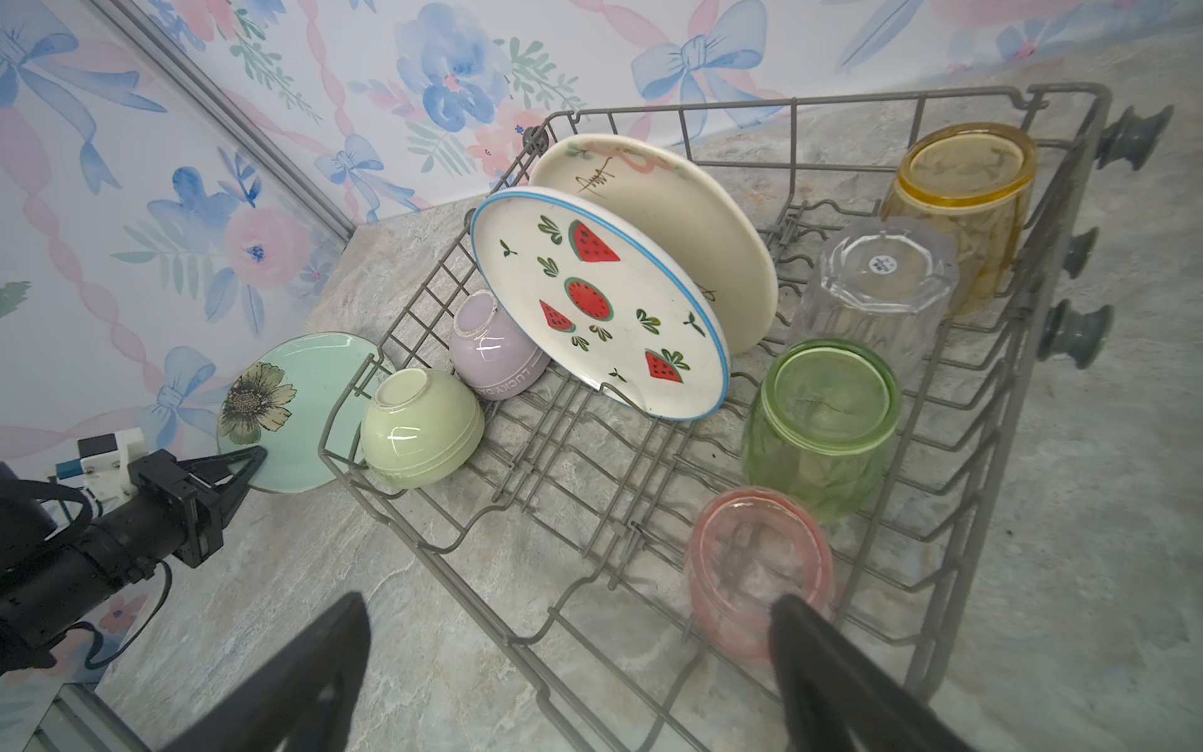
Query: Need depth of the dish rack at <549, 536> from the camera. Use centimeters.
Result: 35.0 cm
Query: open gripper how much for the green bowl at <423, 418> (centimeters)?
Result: 9.7 cm
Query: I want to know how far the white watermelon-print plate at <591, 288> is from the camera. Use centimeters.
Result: 28.6 cm
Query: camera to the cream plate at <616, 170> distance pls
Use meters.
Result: 0.261 m
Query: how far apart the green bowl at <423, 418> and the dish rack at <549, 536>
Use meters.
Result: 0.142 m
